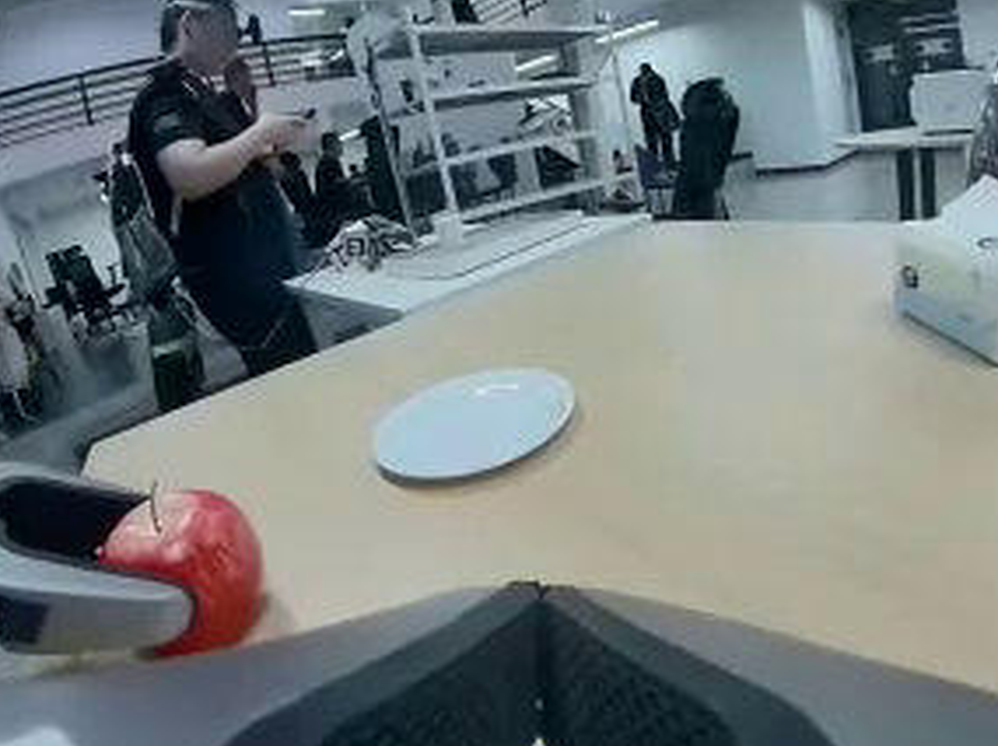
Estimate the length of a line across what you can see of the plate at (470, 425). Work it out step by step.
True span ~ 15.0 cm
Opposite edges: (373, 450), (573, 400)
Apparent span = sqrt((573 - 373)**2 + (450 - 400)**2) = 206 px
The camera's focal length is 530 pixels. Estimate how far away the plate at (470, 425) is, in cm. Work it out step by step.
Distance from the camera = focal length * true span / apparent span = 530 * 15.0 / 206 = 38.6 cm
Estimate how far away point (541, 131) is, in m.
3.928
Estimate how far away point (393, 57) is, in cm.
329.5
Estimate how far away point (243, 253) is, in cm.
126.7
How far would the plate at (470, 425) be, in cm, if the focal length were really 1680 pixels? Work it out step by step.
Distance from the camera = focal length * true span / apparent span = 1680 * 15.0 / 206 = 122.3 cm
